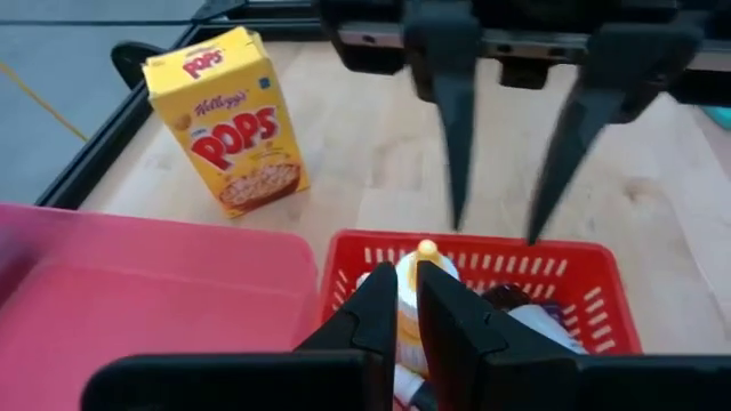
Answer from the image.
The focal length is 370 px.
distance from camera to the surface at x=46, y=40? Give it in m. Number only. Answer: 2.415
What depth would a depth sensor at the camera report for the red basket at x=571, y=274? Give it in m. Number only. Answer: 0.210
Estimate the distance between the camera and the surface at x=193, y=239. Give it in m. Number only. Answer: 0.226
